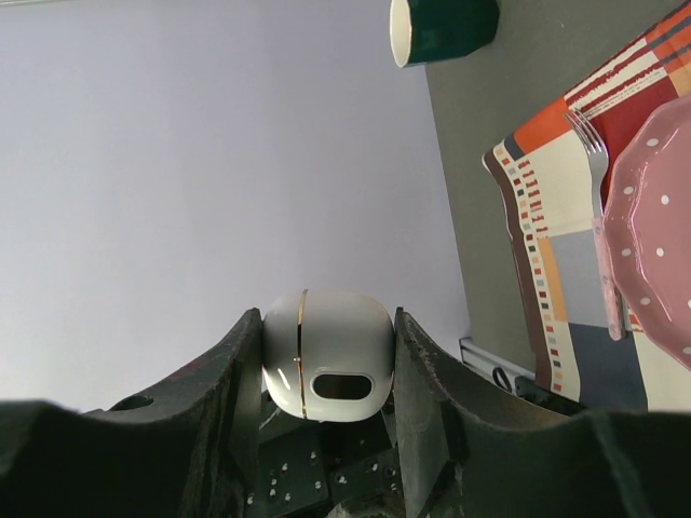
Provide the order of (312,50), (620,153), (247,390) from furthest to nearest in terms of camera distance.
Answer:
(312,50) → (620,153) → (247,390)

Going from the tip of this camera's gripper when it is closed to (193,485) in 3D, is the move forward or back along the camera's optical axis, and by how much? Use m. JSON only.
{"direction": "back", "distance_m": 0.084}

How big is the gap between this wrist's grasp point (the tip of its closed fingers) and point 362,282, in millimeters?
631

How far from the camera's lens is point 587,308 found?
16.95 inches

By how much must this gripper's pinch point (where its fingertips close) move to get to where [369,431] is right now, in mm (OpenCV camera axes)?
(17, 72, 80)

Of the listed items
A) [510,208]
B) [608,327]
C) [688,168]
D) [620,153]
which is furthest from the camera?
[510,208]

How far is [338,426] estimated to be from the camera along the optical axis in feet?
0.761

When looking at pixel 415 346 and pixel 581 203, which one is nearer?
pixel 415 346

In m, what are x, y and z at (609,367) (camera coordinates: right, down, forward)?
(0.262, 0.104, 0.415)

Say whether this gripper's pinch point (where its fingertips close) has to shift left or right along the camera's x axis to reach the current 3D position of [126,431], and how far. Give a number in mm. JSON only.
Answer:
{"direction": "left", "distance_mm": 20}

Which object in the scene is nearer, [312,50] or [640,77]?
[640,77]

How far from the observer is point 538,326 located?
531 millimetres

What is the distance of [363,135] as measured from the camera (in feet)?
2.543

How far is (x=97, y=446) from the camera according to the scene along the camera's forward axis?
44mm

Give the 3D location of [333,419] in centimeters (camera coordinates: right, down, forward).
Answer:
(-0.4, 5.6, 15.1)

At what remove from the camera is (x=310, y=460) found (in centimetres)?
21.7

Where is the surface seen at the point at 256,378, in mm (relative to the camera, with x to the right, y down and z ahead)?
(-24, 31, 114)

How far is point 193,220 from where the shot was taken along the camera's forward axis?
0.740 m

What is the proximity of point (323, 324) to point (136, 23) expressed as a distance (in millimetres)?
812

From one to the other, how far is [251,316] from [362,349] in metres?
0.037

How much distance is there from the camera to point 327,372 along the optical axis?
0.138 metres

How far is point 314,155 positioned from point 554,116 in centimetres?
44.5

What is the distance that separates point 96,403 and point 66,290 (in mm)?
200

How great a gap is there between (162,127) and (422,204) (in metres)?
0.483

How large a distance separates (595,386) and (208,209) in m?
0.628

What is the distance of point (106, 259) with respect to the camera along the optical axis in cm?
72.2

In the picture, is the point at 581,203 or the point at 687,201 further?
the point at 581,203
